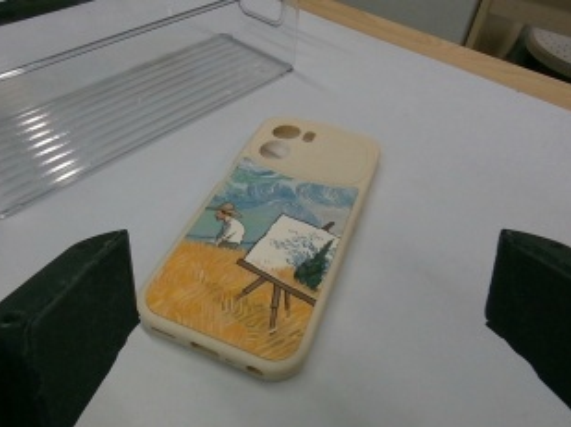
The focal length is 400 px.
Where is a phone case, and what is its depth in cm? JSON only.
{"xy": [235, 292], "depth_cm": 18.1}
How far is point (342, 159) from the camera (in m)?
0.246
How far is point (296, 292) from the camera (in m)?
0.182
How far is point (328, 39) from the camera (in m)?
0.381
